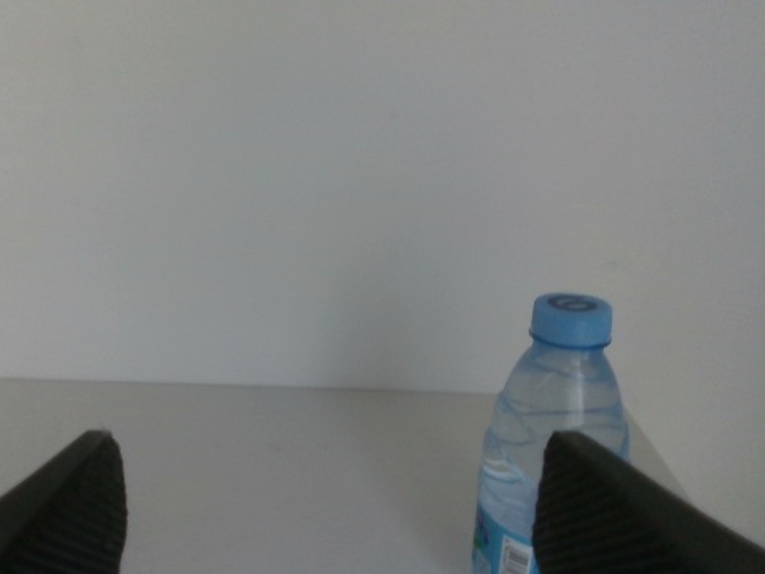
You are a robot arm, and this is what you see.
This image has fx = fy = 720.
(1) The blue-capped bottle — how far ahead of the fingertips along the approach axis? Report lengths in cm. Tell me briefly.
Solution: 16.7 cm forward.
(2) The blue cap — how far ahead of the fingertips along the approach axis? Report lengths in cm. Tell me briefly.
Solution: 16.9 cm forward.
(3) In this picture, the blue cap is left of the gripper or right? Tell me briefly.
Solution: Looks like right.
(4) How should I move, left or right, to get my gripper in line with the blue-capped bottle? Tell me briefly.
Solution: My answer: right.
